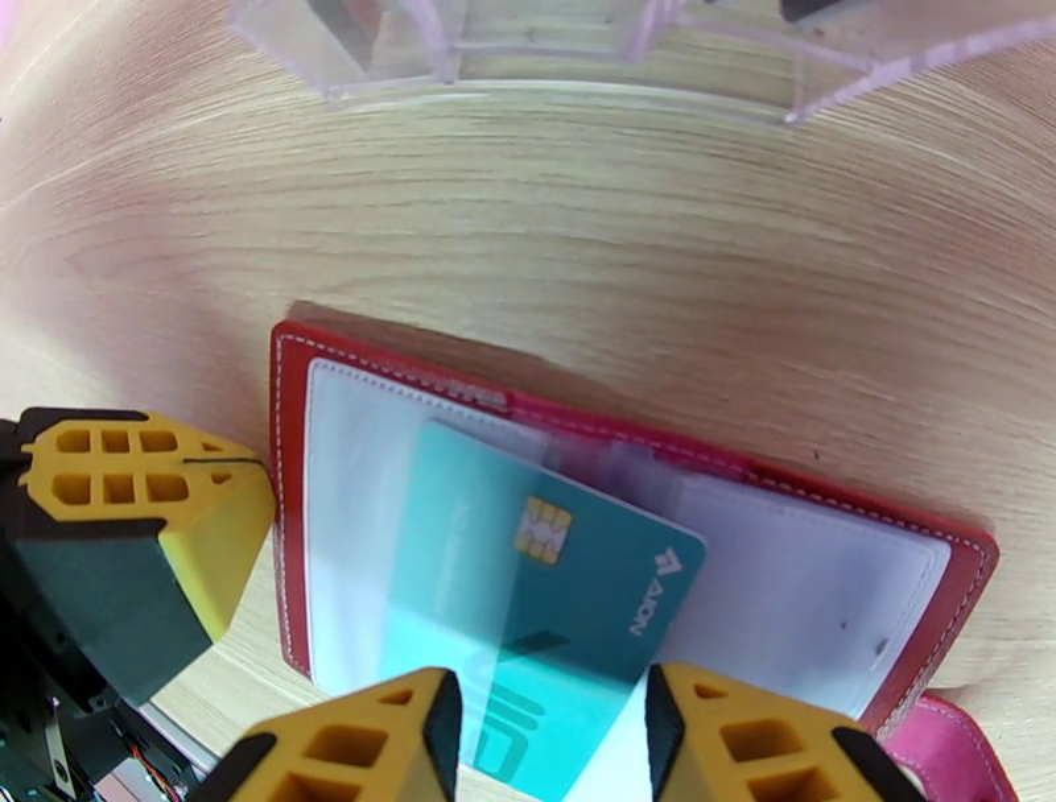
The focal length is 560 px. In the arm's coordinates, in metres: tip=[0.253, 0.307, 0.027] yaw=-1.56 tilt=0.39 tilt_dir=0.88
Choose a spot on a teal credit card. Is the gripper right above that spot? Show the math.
Teal credit card: pixel (569, 567)
Where the gripper would land: (569, 664)
Gap right in the picture ≈ 0.000 m
Gap up in the picture ≈ 0.021 m
Picture right, in the arm's axes = (cos(yaw), sin(yaw)) = (cos(-1.56), sin(-1.56)) = (0.011, -1.000)
Picture up, in the arm's axes = (-sin(yaw), cos(yaw)) = (1.000, 0.011)
Move = gap right × picture right + gap up × picture up = 0.000 × (0.011, -1.000) + 0.021 × (1.000, 0.011) = (0.021, 0.000) m
Target = tip + move = (0.253, 0.307) + (0.021, 0.000) = (0.274, 0.307) m
Distance to move = √(0.021² + 0.000²) = 0.021 m
Lined up (within 0.02 m)? 0.021 ≥ 0.02, so no
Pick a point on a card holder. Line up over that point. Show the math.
Card holder: pixel (819, 567)
Where the gripper would land: (569, 664)
Gap right in the picture ≈ 0.043 m
Gap up in the picture ≈ 0.024 m
Picture right, in the arm's axes = (cos(yaw), sin(yaw)) = (cos(-1.56), sin(-1.56)) = (0.011, -1.000)
Picture up, in the arm's axes = (-sin(yaw), cos(yaw)) = (1.000, 0.011)
Move = gap right × picture right + gap up × picture up = 0.043 × (0.011, -1.000) + 0.024 × (1.000, 0.011) = (0.024, -0.043) m
Target = tip + move = (0.253, 0.307) + (0.024, -0.043) = (0.277, 0.264) m
Distance to move = √(0.024² + (-0.043)²) = 0.049 m
Lined up already (within 0.02 m)? 0.049 ≥ 0.02, so no
